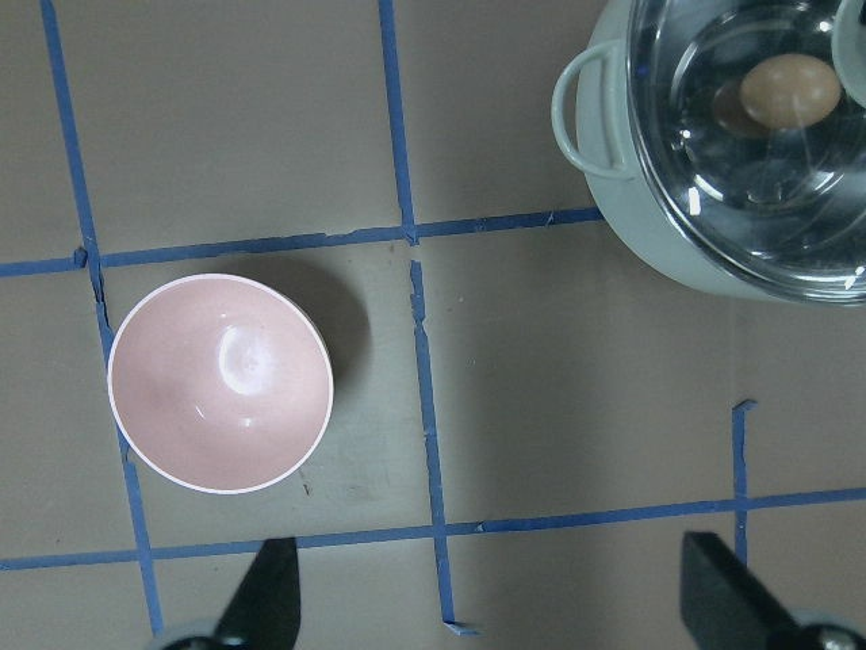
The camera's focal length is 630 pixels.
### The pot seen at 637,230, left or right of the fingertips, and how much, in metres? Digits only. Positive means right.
0.107

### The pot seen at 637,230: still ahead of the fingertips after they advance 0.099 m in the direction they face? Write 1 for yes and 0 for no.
1

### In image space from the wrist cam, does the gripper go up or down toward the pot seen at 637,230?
up

